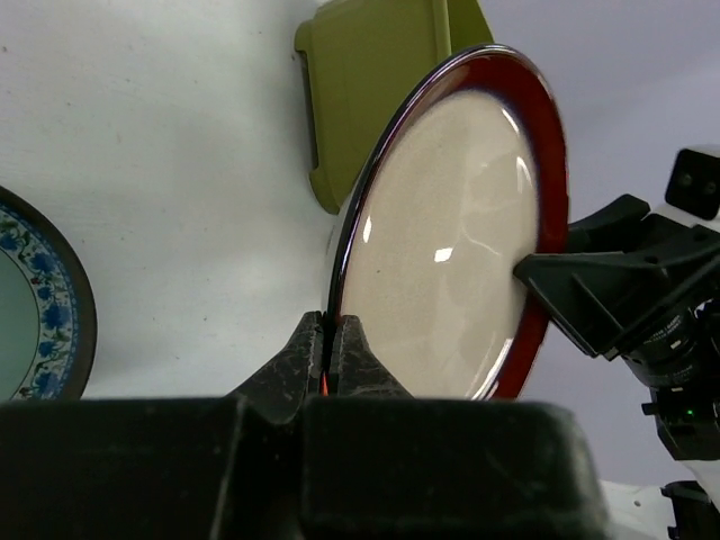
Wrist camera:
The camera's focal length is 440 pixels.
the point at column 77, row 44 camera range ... 10.2 inches.
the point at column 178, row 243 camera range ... 12.6 inches.
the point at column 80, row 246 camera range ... 10.0 inches.
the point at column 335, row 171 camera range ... 18.3 inches.
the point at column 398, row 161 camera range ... 6.6 inches.
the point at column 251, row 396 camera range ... 3.1 inches.
